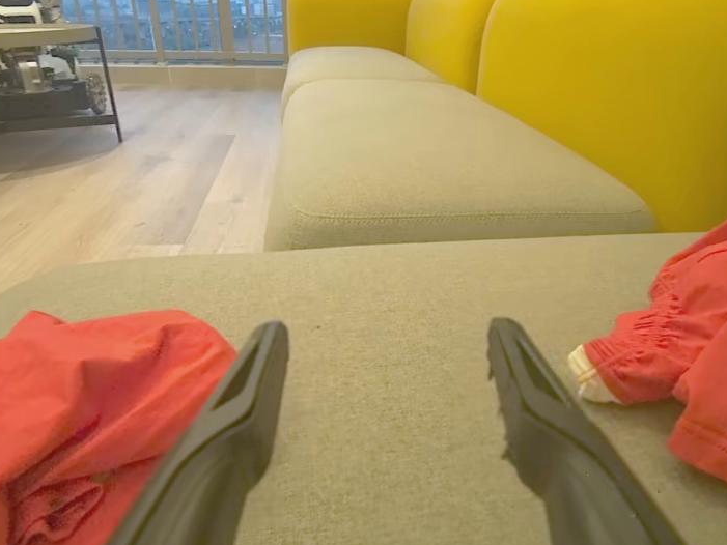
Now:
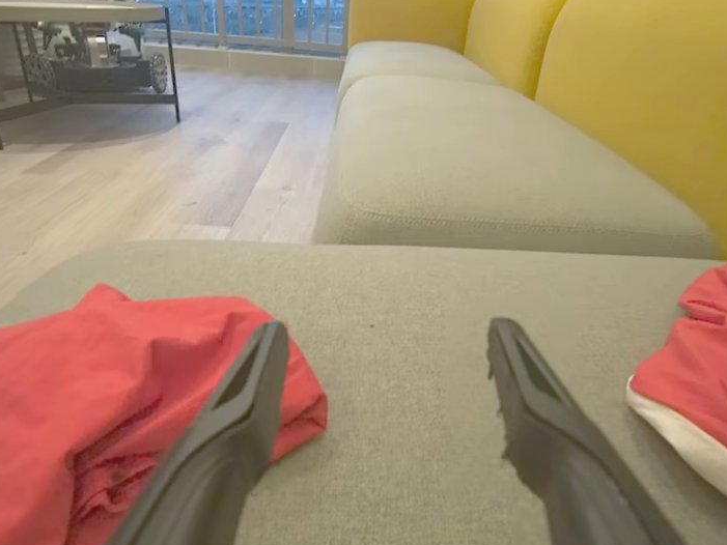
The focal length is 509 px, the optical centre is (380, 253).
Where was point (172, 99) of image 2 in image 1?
[113, 120]
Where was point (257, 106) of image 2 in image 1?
[202, 120]
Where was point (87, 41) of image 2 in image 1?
[18, 67]
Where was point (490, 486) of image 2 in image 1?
[439, 471]
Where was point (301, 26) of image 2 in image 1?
[241, 37]
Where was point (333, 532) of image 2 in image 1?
[284, 534]
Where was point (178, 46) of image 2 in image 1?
[115, 65]
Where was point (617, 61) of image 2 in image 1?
[549, 50]
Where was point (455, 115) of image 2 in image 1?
[398, 114]
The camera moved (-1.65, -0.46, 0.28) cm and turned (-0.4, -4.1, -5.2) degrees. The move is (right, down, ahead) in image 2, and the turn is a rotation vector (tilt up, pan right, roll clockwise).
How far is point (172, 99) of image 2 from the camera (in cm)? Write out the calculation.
In image 1: (113, 120)
Lens distortion: small
Without the rotation = (113, 120) rotated by (0.4, 4.1, 5.2) degrees = (170, 99)
Shift in x = 170 − 172 = -2 px, too small to triangulate
Estimated depth ≈ 201.2 cm
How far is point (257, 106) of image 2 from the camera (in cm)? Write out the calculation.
In image 1: (202, 120)
Lens distortion: small
Without the rotation = (202, 120) rotated by (0.4, 4.1, 5.2) degrees = (254, 105)
Shift in x = 254 − 257 = -3 px, too small to triangulate
Estimated depth ≈ 232.4 cm
